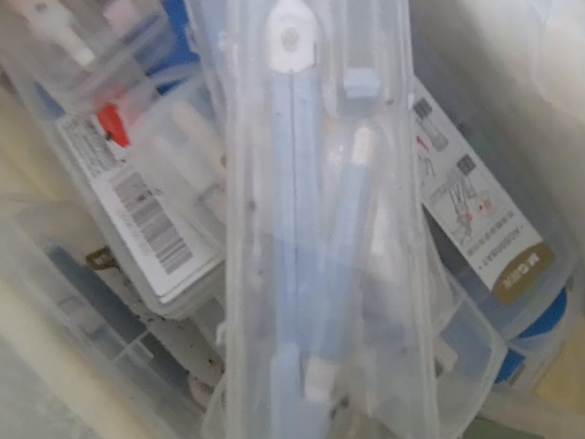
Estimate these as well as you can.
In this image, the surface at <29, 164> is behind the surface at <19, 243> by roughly 0.03 metres.
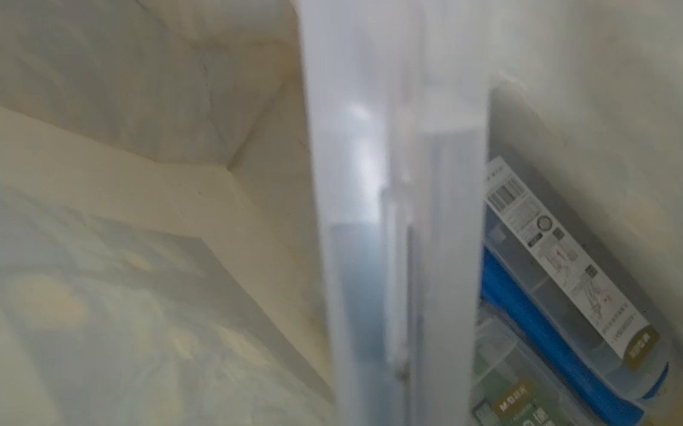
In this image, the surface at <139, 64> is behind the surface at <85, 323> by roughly 0.11 metres.
